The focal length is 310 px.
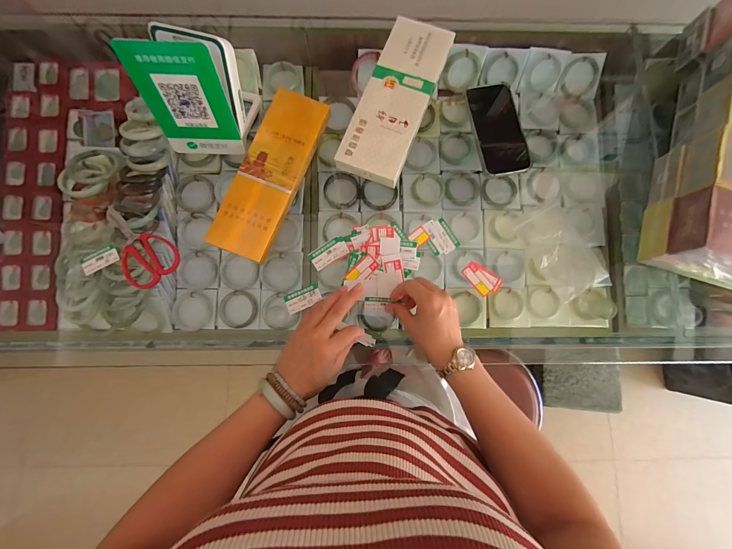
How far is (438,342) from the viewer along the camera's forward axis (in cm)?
38.4

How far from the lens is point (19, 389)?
137.5cm

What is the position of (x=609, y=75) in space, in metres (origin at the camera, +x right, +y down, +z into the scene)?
(0.482, -0.393, 0.618)

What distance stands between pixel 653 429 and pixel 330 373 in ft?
5.505

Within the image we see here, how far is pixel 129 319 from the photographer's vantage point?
53.1 centimetres

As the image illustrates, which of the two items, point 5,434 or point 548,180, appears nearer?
point 548,180

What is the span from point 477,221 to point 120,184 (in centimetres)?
64.7

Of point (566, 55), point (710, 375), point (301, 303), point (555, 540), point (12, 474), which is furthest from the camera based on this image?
point (12, 474)

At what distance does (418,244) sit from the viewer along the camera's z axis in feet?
1.606

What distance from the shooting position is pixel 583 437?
144.2 cm

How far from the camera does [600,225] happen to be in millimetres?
607

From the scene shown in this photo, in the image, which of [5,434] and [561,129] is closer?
[561,129]

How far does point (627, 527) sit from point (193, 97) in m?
2.090

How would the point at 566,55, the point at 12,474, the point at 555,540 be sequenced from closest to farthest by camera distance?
the point at 555,540, the point at 566,55, the point at 12,474

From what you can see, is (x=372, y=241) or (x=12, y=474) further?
(x=12, y=474)

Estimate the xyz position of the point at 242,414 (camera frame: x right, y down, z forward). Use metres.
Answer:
(-0.144, 0.164, 0.365)

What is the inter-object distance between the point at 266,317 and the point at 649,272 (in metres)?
0.737

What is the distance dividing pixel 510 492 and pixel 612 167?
0.636 metres

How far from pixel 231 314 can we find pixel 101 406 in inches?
55.58

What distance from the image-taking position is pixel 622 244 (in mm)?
612

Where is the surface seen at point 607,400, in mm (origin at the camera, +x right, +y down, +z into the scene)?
(800, 419, 1036)

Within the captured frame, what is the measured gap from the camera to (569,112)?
625 millimetres

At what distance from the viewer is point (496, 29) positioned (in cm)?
55.6
